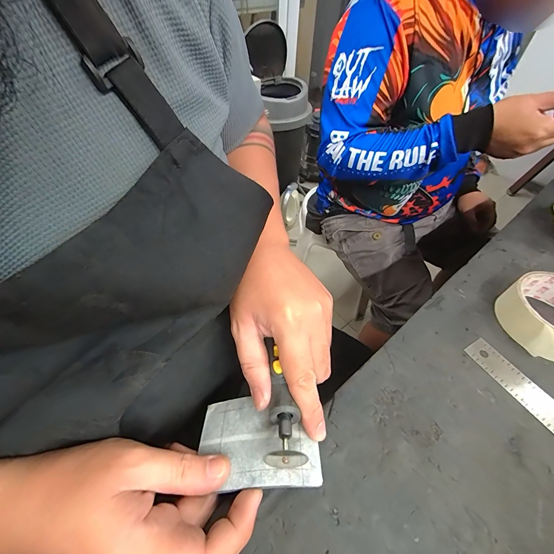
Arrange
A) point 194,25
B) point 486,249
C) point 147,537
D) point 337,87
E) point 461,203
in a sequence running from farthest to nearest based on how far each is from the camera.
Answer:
point 461,203
point 337,87
point 486,249
point 194,25
point 147,537

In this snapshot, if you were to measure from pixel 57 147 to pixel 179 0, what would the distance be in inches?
4.58

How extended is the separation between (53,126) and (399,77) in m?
0.492

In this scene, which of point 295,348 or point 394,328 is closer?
point 295,348

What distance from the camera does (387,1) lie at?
15.25 inches

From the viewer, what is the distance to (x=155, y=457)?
19.0cm

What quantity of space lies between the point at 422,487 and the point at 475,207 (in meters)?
0.739

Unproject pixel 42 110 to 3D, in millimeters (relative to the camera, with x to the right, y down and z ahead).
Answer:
(-121, -86, 139)

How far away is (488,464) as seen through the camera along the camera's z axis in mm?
207

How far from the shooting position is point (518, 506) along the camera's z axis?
193 millimetres

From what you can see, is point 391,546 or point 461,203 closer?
point 391,546

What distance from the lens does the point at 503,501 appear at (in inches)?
7.61

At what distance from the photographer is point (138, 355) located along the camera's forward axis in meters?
0.206

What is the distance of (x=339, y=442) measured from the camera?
214 millimetres

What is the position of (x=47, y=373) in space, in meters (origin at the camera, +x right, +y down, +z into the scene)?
(-0.150, 0.063, 0.176)

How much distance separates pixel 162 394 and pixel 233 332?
8.8 cm

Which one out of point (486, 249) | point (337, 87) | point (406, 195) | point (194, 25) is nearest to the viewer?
point (194, 25)

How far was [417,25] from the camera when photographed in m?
0.398

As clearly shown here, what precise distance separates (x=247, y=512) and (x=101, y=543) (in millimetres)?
82

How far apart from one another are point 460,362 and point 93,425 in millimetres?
316

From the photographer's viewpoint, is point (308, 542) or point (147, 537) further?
point (308, 542)

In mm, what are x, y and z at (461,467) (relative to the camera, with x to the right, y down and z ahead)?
(140, 144, 204)

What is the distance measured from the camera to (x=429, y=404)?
0.232 meters
